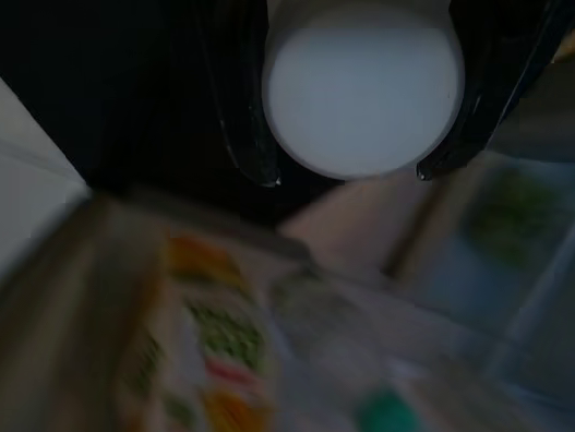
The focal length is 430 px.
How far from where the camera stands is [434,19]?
6.9 cm

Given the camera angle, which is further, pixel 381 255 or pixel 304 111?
pixel 381 255

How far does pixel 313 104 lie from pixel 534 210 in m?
0.757

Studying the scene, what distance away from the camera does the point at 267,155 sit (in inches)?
3.54

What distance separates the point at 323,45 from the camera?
0.071m

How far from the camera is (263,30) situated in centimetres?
7.3

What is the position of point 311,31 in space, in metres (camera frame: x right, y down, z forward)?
(0.004, -0.030, 0.071)

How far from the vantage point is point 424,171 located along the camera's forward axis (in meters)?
0.096

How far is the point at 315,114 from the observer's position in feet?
0.258

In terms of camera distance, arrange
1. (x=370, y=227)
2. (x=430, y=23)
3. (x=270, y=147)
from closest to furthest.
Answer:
(x=430, y=23), (x=270, y=147), (x=370, y=227)

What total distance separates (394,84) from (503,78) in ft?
0.059

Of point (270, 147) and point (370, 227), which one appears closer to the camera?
point (270, 147)

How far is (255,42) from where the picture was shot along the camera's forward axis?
0.235 feet

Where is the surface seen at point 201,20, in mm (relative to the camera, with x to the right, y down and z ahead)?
(-13, -30, 67)

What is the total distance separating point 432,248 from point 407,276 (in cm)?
7.2

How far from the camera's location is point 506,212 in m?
0.740

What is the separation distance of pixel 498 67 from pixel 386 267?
80.0 cm
